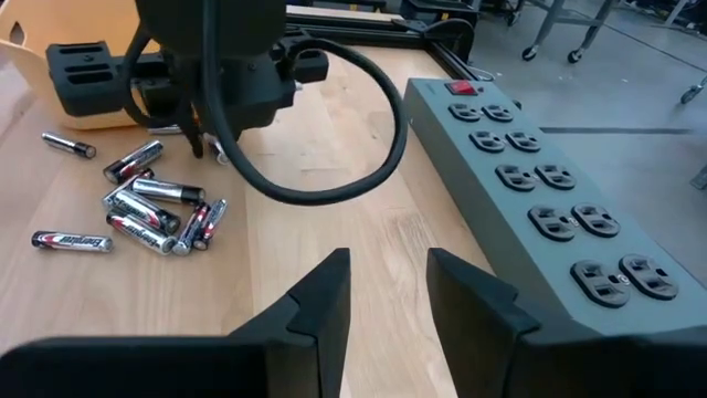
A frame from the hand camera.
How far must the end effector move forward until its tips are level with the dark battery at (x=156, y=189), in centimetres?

15.1

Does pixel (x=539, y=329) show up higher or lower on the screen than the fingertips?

lower

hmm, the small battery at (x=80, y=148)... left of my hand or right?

left

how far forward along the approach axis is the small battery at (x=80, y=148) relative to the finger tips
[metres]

0.183

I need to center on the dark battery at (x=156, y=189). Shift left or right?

left

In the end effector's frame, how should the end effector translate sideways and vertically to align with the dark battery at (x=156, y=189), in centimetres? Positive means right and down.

(-15.7, 2.8)

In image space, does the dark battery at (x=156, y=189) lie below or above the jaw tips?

above

